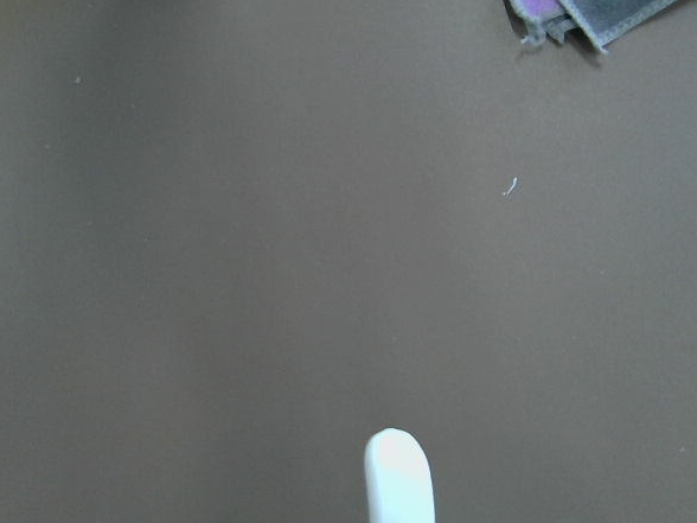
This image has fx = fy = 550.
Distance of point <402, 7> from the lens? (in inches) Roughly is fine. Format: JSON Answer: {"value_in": 12}
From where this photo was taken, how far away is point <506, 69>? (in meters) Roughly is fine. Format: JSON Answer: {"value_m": 0.29}
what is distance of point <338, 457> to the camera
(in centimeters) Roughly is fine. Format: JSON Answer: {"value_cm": 27}
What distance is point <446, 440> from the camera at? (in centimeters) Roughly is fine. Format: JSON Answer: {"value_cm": 27}
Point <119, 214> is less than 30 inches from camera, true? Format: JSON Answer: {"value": true}
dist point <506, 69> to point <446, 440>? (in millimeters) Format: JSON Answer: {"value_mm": 194}
